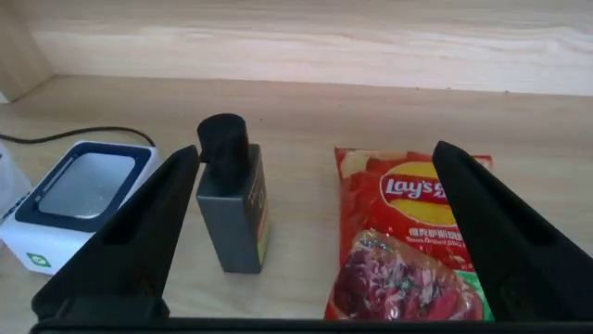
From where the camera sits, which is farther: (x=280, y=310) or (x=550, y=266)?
(x=280, y=310)

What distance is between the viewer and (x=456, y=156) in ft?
0.360

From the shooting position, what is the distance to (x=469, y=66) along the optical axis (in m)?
0.479

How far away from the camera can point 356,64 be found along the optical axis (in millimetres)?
489

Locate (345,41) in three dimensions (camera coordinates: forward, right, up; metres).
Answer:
(0.470, 0.079, 0.195)

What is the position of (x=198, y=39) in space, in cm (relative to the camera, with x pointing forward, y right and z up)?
(49.2, -15.6, 20.7)

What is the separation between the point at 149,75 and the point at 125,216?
1.769 feet

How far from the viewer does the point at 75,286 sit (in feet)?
0.209

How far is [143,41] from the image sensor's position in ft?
1.662

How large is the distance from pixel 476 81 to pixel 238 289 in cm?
48.4

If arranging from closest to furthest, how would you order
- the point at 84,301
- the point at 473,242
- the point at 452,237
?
the point at 84,301 → the point at 473,242 → the point at 452,237

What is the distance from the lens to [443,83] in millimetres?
496

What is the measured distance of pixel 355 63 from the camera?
48.8cm

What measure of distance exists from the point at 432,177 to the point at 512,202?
0.657 ft

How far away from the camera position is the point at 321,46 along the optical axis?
477 mm

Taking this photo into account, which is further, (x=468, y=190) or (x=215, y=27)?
(x=215, y=27)

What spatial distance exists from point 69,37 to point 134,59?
0.379 ft

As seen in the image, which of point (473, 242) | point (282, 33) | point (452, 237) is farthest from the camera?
point (282, 33)

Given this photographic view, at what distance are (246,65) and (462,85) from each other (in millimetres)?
363

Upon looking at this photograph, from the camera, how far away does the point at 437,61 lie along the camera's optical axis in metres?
0.477

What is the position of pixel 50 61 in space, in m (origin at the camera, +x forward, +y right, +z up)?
(0.554, -0.450, 0.193)

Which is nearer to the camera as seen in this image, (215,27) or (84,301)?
(84,301)

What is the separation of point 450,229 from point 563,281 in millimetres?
182
